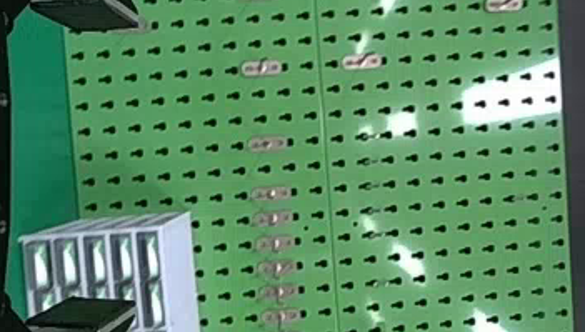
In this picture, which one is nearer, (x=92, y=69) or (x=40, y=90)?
(x=40, y=90)

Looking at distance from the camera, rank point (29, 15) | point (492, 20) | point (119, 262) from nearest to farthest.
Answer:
point (119, 262) < point (29, 15) < point (492, 20)

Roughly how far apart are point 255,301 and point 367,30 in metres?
0.588

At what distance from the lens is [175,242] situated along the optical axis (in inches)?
24.97

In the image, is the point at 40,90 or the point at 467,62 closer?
the point at 40,90

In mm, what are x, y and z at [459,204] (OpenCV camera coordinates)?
(348, 80, 733)

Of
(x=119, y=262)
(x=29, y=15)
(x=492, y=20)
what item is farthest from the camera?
(x=492, y=20)

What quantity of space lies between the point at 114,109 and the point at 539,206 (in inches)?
34.84

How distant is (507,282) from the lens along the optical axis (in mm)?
724

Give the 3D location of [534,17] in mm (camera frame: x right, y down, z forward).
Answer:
(495, -304, 702)

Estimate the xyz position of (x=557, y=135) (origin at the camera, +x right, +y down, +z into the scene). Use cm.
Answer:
(54.8, -6.2, 71.0)

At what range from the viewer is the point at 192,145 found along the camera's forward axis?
724 millimetres

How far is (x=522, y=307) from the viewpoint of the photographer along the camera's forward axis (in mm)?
725

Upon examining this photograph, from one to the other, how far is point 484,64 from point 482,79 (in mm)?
31

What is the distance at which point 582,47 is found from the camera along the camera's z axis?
150.2 cm

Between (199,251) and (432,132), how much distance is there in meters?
0.538

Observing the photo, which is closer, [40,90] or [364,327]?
[40,90]

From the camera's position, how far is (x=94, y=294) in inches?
22.76

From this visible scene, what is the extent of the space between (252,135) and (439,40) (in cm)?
42.3

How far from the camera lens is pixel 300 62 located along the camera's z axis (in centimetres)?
71.6

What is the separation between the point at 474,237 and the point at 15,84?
0.875 m

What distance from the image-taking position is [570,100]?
1.516 metres

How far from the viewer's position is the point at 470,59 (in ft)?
2.323
